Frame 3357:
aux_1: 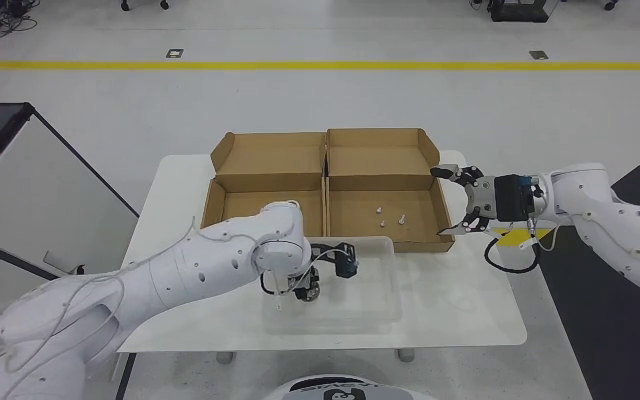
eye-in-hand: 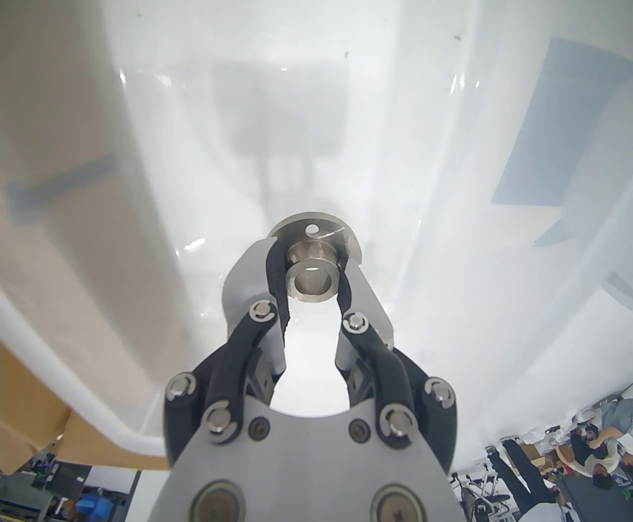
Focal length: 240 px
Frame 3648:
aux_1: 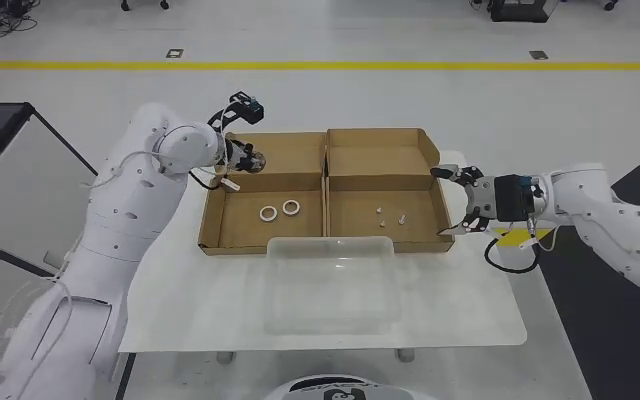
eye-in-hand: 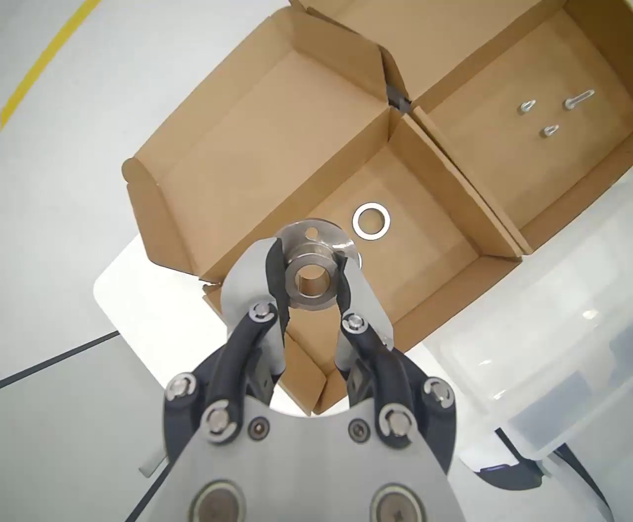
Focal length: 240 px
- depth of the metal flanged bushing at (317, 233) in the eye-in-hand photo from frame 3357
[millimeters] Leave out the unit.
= 126
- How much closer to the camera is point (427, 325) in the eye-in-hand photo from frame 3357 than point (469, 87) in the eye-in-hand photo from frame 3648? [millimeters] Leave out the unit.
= 66
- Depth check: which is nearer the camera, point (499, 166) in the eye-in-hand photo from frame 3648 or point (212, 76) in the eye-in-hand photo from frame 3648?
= point (499, 166) in the eye-in-hand photo from frame 3648
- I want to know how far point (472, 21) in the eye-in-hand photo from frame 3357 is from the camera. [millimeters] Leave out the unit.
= 97
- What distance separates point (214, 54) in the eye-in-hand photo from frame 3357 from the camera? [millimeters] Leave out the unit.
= 104
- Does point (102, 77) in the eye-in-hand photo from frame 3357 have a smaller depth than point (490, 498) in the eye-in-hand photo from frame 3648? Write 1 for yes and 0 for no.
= 1
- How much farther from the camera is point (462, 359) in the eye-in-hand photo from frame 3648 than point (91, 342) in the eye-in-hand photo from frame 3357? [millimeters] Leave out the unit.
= 232
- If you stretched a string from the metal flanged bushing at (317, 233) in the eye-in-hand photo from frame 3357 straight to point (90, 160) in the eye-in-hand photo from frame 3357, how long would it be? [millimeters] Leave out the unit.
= 109
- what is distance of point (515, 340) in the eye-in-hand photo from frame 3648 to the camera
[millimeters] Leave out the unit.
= 322
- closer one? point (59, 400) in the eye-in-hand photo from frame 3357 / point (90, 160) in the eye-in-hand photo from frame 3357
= point (90, 160) in the eye-in-hand photo from frame 3357
